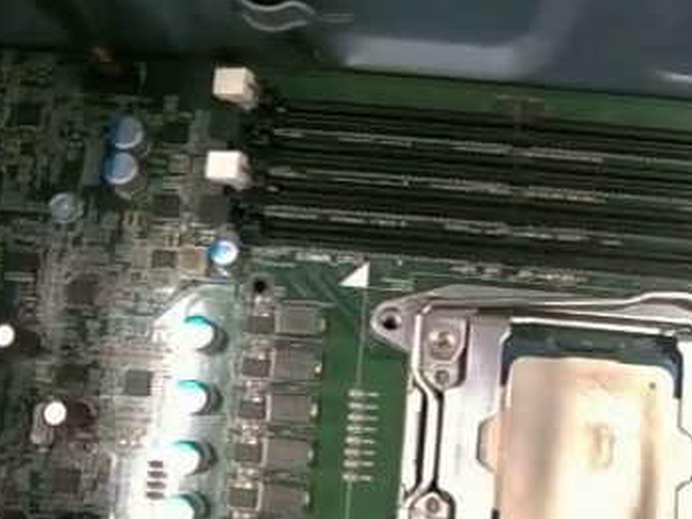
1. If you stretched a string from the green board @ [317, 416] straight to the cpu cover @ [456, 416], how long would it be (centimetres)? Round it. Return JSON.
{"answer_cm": 3}
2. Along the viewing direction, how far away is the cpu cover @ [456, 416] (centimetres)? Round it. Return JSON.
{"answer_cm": 18}
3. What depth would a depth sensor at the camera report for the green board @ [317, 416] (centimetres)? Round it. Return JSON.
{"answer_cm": 18}
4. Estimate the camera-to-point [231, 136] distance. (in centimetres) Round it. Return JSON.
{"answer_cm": 18}
